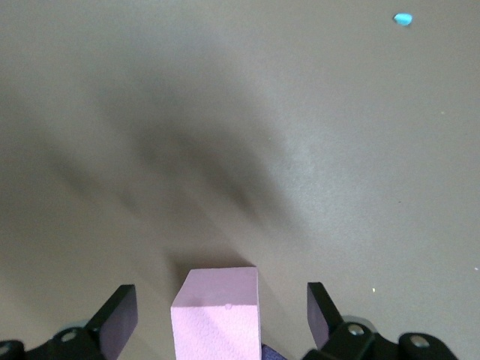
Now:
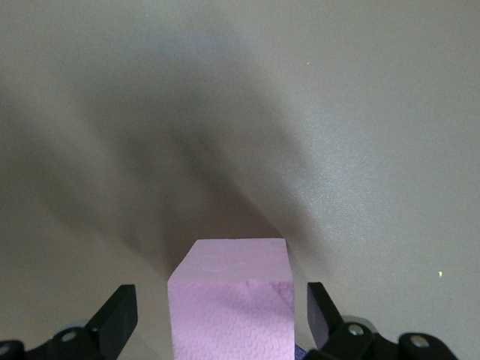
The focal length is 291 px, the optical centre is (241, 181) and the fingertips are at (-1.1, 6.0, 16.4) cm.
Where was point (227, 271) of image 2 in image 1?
[212, 297]
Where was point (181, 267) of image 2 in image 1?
[180, 294]
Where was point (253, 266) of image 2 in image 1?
[231, 293]
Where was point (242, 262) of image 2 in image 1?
[223, 290]
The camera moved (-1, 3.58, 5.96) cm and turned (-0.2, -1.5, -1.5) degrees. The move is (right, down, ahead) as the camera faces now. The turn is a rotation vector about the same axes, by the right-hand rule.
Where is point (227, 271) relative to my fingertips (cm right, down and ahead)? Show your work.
Match in image 1: (212, 297)
Lens distortion: small
Without the rotation = (212, 297) rotated by (0.2, 1.5, 1.5) degrees = (217, 295)
Disparity in y = 295 - 271 = 24 px
Pixels from centre = 295 - 181 = 114 px
Depth = (focal length * move down - pixels from centre * move ahead) / disparity = (291 * 3.58 - 114 * 5.96) / 24 = (1041.78 - 679.44) / 24 = 362.34 / 24 = 15.1 cm
Right of the camera = (x - centre x) * depth / focal length = (227 - 241) * 15.1 / 291 = -0.7 cm
Down from the camera = (y - centre y) * depth / focal length = (271 - 181) * 15.1 / 291 = 4.7 cm
From the fingertips = (right, down, depth) - fingertips = (-0.7, 4.7, 15.1) - (-1.1, 6.0, 16.4) = (0.4, -1.3, -1.3) cm
Would closing now pinch that exact spot? maybe
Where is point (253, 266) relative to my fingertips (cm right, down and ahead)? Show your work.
Match in image 1: (231, 293)
Lens distortion: small
Without the rotation = (231, 293) rotated by (0.2, 1.5, 1.5) degrees = (236, 292)
Disparity in y = 292 - 266 = 26 px
Pixels from centre = 292 - 181 = 111 px
Depth = (focal length * move down - pixels from centre * move ahead) / disparity = (291 * 3.58 - 111 * 5.96) / 26 = (1041.78 - 661.56) / 26 = 380.22 / 26 = 14.6 cm
Right of the camera = (x - centre x) * depth / focal length = (253 - 241) * 14.6 / 291 = 0.6 cm
Down from the camera = (y - centre y) * depth / focal length = (266 - 181) * 14.6 / 291 = 4.3 cm
From the fingertips = (right, down, depth) - fingertips = (0.6, 4.3, 14.6) - (-1.1, 6.0, 16.4) = (1.7, -1.7, -1.8) cm
Would closing now pinch that exact spot? no
